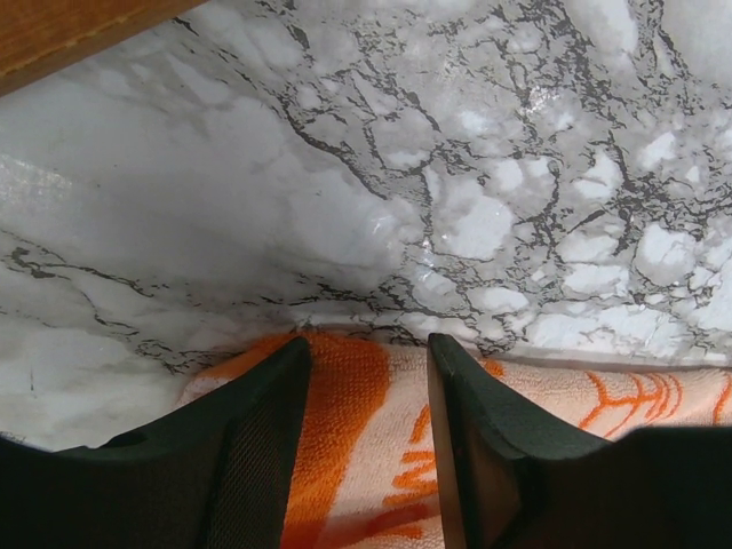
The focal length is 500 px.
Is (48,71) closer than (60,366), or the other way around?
(48,71)

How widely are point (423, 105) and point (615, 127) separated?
6.7 centimetres

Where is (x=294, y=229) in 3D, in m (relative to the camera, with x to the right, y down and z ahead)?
(-0.019, -0.012, 0.133)

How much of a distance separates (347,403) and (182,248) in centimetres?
6.7

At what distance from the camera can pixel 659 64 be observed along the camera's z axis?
0.145 m

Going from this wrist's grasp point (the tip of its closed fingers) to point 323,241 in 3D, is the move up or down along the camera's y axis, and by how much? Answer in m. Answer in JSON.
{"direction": "up", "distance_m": 0.029}

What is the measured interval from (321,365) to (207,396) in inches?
2.25

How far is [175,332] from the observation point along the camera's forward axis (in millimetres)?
137

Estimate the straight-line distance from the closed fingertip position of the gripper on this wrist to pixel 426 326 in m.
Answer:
0.026

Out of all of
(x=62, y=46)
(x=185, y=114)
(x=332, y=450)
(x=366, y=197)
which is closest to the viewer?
(x=62, y=46)

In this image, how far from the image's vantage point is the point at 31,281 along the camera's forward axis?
0.119 metres

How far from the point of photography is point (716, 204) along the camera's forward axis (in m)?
0.184

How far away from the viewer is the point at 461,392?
0.095 m

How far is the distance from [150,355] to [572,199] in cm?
13.7

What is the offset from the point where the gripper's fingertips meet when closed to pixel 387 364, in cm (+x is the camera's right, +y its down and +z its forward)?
(0.7, 0.9, 1.0)

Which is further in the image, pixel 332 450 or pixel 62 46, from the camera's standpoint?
pixel 332 450

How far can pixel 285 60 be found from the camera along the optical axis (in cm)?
11.3

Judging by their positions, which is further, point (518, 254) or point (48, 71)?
point (518, 254)

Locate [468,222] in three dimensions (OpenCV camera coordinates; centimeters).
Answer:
(3.2, -1.6, 15.1)

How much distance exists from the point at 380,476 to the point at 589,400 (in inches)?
3.59

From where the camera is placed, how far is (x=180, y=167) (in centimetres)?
11.7

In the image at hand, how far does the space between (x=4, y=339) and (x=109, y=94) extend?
6.6cm

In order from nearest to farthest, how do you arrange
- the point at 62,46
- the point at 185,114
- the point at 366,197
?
1. the point at 62,46
2. the point at 185,114
3. the point at 366,197

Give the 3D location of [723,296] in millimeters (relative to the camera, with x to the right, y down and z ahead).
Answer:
(164, 10, 217)

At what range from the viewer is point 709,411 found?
0.234 meters

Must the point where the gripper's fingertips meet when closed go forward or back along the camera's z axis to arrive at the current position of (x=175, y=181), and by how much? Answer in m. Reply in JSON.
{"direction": "back", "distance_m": 0.031}

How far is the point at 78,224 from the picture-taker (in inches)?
4.57
